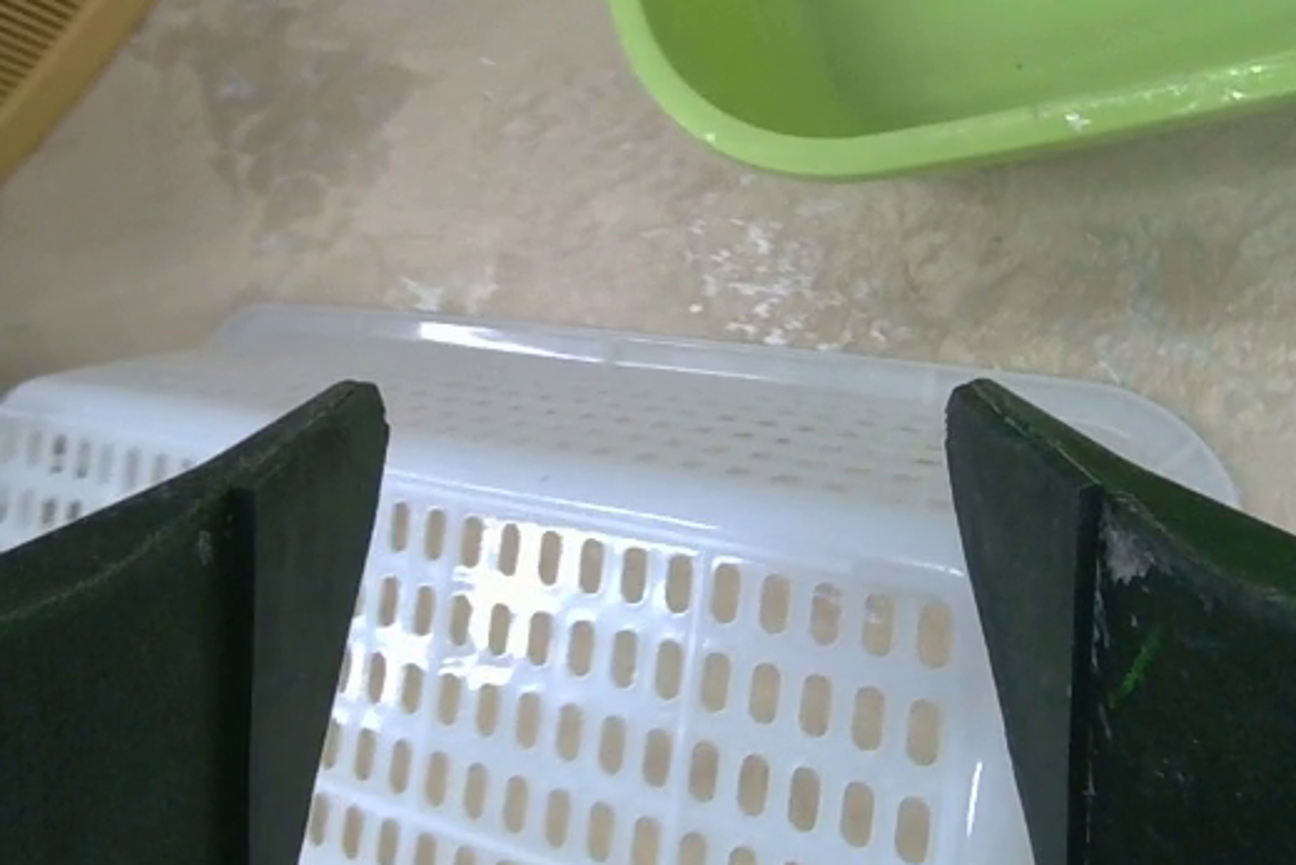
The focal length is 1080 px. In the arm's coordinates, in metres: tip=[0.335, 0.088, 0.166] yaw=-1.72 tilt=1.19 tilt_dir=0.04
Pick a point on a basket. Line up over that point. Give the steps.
Basket: pixel (666, 684)
Where the gripper would land: (845, 454)
Gap right in the picture ≈ -0.028 m
Gap up in the picture ≈ -0.044 m
Picture right, in the arm's axes = (cos(yaw), sin(yaw)) = (cos(-1.72), sin(-1.72)) = (-0.149, -0.989)
Picture up, in the arm's axes = (-sin(yaw), cos(yaw)) = (0.989, -0.149)
Move = gap right × picture right + gap up × picture up = -0.028 × (-0.149, -0.989) + (-0.044) × (0.989, -0.149) = (-0.039, 0.034) m
New position = tip + move = (0.335, 0.088) + (-0.039, 0.034) = (0.296, 0.122) m
Length of the move = √((-0.039)² + 0.034²) = 0.052 m
Lined up before moving (within 0.02 m)? 0.052 ≥ 0.02, so no
